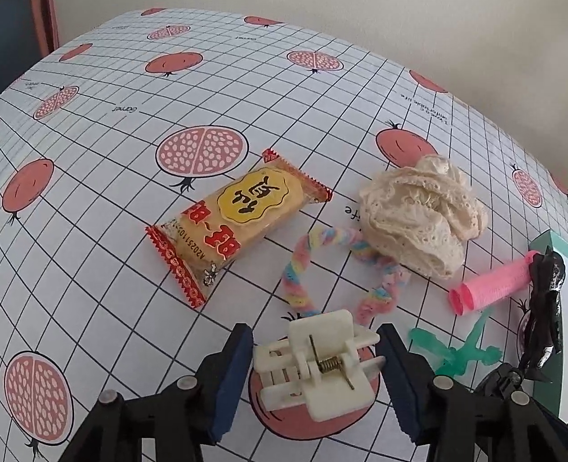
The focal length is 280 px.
What is the distance between the camera and the spot at pixel (232, 59)?
Answer: 11.4 inches
Looking at this photo, is the spot at pixel (408, 76) or the spot at pixel (248, 312) farther from where the picture was taken?
Answer: the spot at pixel (408, 76)
Is the camera more than 5.4 inches away from the spot at pixel (455, 395)? (Y/N)
Answer: N
The spot at pixel (270, 353) vs the spot at pixel (130, 165): is the first one farther from the camera? (Y/N)
Answer: N
